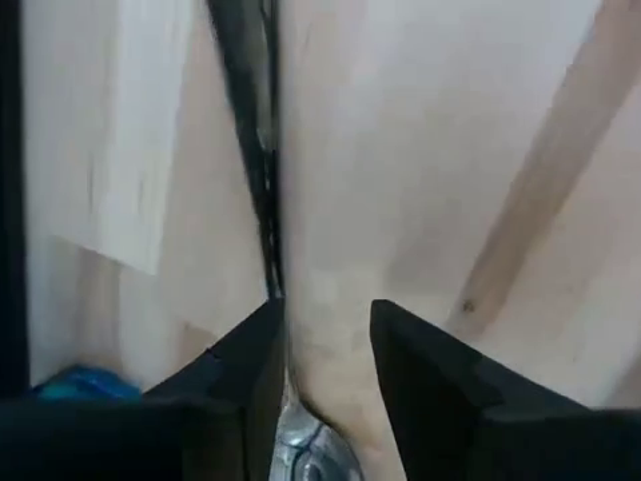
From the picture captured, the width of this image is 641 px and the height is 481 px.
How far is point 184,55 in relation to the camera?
11.0cm

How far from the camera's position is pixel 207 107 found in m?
0.113

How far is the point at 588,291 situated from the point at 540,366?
0.023 metres

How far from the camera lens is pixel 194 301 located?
0.134 metres

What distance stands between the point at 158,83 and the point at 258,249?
53mm

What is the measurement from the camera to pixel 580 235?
0.332 feet

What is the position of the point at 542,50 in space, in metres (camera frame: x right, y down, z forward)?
(0.045, -0.039, 0.091)

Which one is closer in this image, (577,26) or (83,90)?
(577,26)

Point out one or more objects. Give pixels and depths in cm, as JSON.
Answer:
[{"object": "dark handle", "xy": [251, 161], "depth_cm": 11.4}, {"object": "fork", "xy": [311, 458], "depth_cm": 14.1}]

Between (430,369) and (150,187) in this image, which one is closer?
(430,369)

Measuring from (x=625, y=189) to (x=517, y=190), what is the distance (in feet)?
0.069

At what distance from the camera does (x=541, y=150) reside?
0.097 meters

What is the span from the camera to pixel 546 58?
0.092 meters

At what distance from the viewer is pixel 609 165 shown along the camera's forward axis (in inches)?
3.75

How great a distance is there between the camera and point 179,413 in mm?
33

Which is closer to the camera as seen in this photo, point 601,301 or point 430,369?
point 430,369

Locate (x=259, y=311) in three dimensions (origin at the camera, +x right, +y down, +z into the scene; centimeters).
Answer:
(-1.3, 1.5, 9.3)
